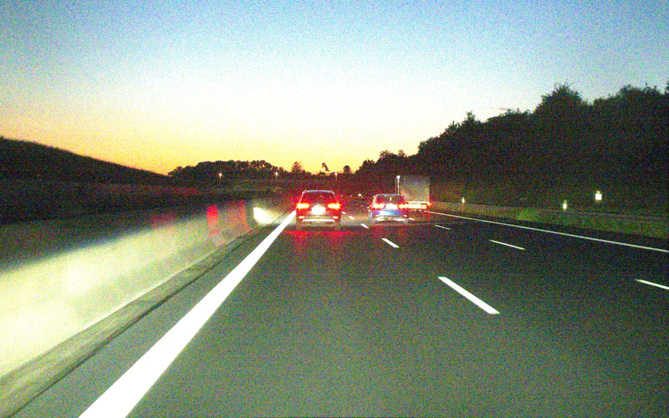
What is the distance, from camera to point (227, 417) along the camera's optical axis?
8228 mm

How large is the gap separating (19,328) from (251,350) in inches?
88.3

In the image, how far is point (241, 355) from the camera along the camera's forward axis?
36.8 feet

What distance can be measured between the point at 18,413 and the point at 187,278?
12.4 meters

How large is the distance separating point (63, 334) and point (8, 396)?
8.42ft

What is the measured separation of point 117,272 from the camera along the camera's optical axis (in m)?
15.4

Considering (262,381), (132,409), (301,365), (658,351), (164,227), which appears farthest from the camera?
(164,227)

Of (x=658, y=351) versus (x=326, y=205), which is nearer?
(x=658, y=351)

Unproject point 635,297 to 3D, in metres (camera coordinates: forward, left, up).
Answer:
(17.71, -4.50, -1.37)

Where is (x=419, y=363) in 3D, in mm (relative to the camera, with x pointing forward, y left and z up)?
(10814, -789, -1426)

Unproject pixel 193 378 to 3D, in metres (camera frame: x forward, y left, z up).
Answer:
(9.74, 1.13, -1.40)

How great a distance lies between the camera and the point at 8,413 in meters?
8.38

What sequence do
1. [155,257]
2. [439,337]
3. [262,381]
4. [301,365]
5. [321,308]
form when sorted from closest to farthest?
[262,381], [301,365], [439,337], [321,308], [155,257]

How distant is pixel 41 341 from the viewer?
10809mm

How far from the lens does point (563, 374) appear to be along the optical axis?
10.1 meters

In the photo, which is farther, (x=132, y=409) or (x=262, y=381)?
(x=262, y=381)

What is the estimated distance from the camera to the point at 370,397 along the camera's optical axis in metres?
8.97

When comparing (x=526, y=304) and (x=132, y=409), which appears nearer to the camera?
(x=132, y=409)

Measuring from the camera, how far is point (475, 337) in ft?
41.8

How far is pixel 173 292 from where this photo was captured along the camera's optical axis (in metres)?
18.0

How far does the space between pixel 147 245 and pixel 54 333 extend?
22.9 feet

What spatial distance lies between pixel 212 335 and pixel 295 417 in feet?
14.6

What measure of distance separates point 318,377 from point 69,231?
13.5 feet
